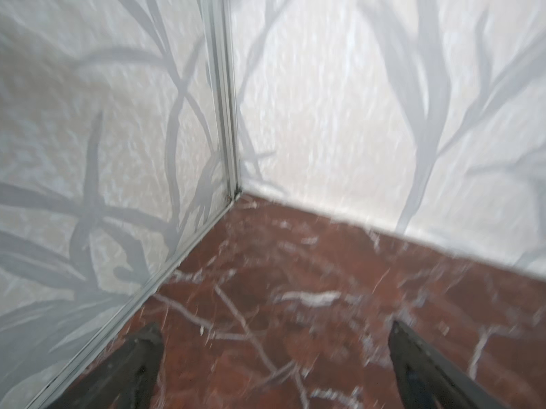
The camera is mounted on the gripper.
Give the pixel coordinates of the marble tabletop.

(302, 269)

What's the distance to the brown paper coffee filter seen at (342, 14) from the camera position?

I can't find the brown paper coffee filter in this picture.

